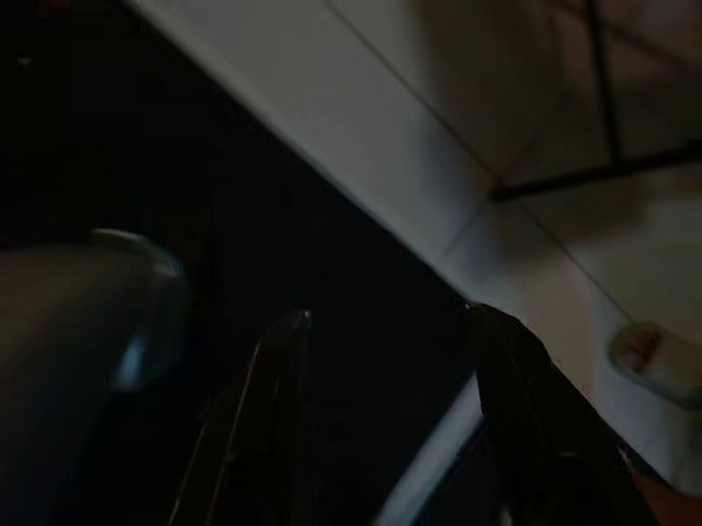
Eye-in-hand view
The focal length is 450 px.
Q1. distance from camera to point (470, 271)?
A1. 72.6 centimetres

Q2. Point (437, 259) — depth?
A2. 71.3 centimetres

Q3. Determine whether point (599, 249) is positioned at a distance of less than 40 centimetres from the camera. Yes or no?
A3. no

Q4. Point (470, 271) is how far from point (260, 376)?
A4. 68.3 centimetres

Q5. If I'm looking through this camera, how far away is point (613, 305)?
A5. 80.4 centimetres

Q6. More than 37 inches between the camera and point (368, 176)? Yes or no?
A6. no

